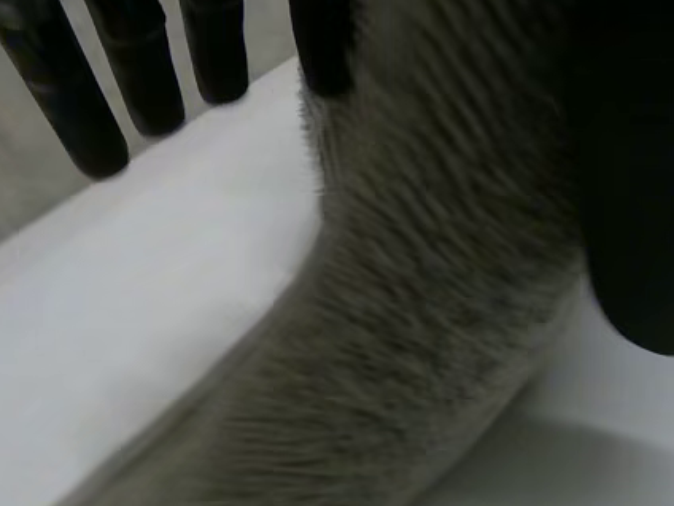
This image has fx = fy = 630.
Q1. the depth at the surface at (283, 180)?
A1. about 36.7 centimeters

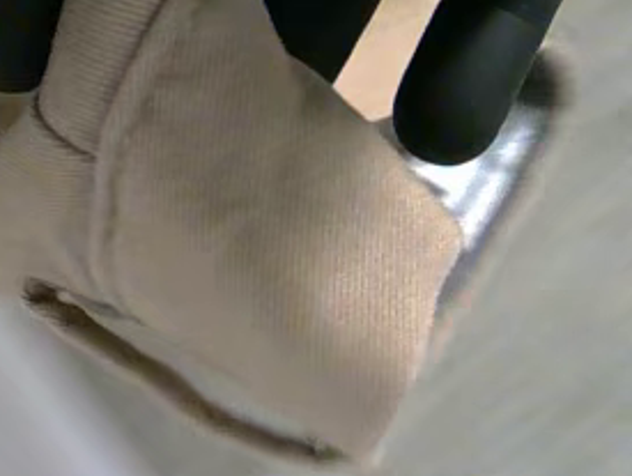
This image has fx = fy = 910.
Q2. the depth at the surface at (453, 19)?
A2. about 12.6 centimeters

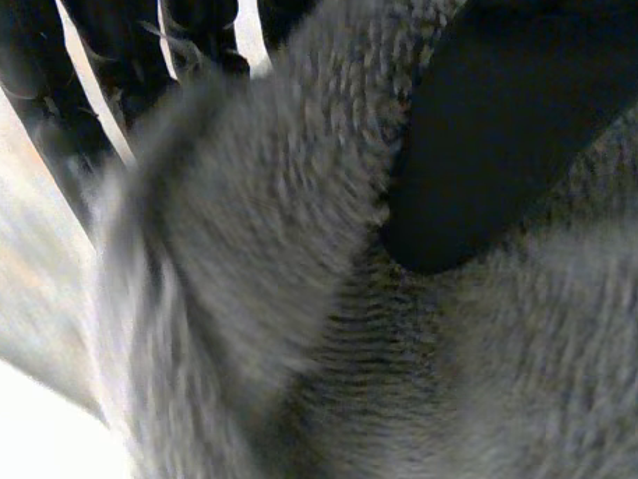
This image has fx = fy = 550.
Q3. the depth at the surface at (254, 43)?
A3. about 47.2 centimeters

